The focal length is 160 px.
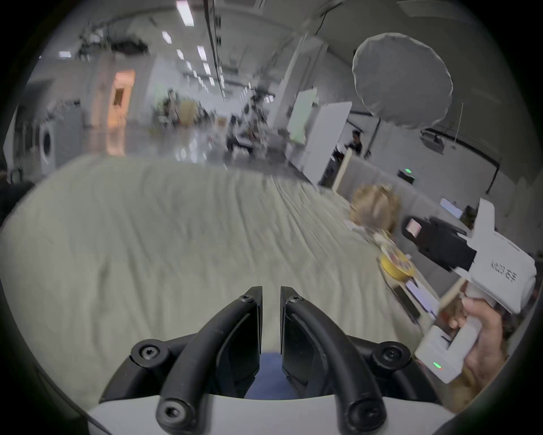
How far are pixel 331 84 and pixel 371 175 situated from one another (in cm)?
709.4

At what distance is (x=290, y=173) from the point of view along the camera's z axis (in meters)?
3.52

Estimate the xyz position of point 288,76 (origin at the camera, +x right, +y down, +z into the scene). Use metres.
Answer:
(0.605, -4.982, 4.236)

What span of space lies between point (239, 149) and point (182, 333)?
11.363ft

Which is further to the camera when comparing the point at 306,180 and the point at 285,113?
the point at 285,113

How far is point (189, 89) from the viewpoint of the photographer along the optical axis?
14.741 ft

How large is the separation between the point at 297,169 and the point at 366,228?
338.8 cm

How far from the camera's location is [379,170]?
35.52 inches

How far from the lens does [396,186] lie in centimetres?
77.5

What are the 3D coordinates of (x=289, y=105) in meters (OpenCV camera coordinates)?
(0.620, -4.013, 4.811)

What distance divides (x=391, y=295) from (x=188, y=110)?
744.4 centimetres

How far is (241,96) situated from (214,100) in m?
1.07

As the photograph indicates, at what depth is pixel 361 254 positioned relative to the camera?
574 millimetres

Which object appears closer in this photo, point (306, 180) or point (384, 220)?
point (384, 220)

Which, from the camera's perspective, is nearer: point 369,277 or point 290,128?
point 369,277

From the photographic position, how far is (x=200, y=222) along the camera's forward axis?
43.6 cm

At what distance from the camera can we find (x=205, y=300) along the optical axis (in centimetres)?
25.8

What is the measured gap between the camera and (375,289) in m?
0.42

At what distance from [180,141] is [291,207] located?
4155 millimetres

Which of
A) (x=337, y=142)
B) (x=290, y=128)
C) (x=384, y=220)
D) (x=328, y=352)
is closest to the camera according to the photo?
(x=328, y=352)

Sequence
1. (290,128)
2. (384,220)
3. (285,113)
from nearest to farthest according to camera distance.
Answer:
(384,220)
(290,128)
(285,113)

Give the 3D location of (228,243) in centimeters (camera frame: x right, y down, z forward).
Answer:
(-11.3, 6.7, 40.7)

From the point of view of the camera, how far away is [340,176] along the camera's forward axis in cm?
124.6
